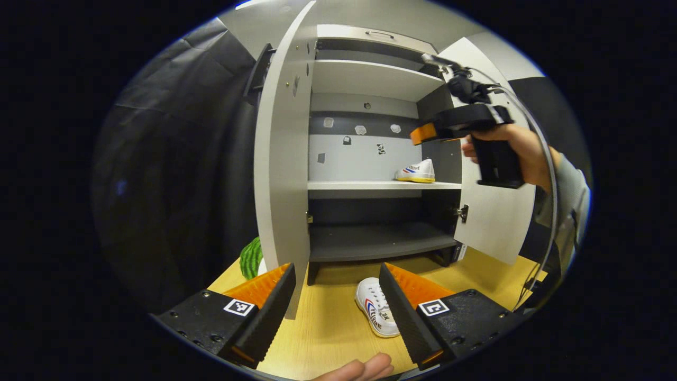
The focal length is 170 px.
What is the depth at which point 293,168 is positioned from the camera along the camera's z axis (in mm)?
220

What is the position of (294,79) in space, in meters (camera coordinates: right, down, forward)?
(-0.060, -0.175, 0.176)

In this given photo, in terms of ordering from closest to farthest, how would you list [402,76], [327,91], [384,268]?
1. [384,268]
2. [402,76]
3. [327,91]

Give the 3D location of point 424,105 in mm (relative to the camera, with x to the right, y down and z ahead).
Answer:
(368, -423, 565)

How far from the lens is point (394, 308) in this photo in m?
0.086

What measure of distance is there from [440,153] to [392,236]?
1.233ft

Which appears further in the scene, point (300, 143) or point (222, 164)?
point (222, 164)

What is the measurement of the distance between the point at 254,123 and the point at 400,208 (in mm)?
983

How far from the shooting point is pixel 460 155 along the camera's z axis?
0.405 metres

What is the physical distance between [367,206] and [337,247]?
0.899ft

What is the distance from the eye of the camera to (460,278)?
0.353 meters

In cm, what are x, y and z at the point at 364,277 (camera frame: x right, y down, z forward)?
(7.9, 29.1, 44.6)

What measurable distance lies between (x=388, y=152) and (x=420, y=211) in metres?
0.327

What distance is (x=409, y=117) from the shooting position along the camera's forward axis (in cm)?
63.3

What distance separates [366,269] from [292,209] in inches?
16.01

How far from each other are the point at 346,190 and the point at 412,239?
0.314 metres

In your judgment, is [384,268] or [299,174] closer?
[384,268]

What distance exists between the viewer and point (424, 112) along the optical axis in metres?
0.574

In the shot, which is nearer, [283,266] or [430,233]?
[283,266]

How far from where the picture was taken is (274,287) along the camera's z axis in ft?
0.317

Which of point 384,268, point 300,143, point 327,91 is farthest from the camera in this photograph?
point 327,91

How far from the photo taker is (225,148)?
2.066ft

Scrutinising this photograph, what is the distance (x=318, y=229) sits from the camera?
1.905 feet
